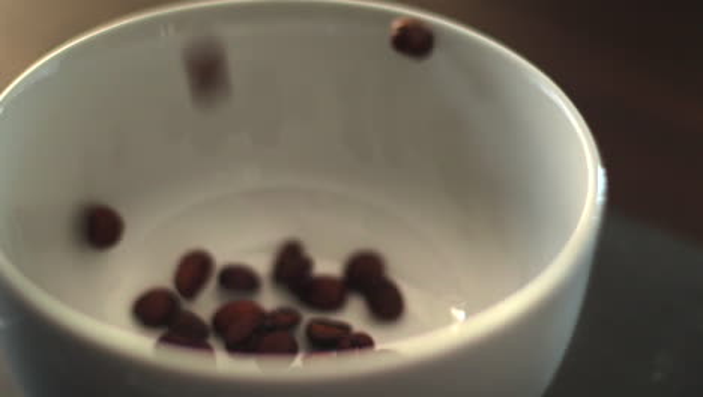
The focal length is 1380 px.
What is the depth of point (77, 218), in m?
0.238
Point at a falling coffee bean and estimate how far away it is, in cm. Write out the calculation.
Position in the image: (206, 69)
Edges: (203, 38), (211, 103)
Size in the image = √((211 − 203)² + (103 − 38)²) = 65 px
Real size ≈ 1.1 cm
Depth = focal length × real size / size in the image = 1380 × 1.1 / 65 = 23.4 cm
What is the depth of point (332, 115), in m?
0.252
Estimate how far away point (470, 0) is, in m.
0.290
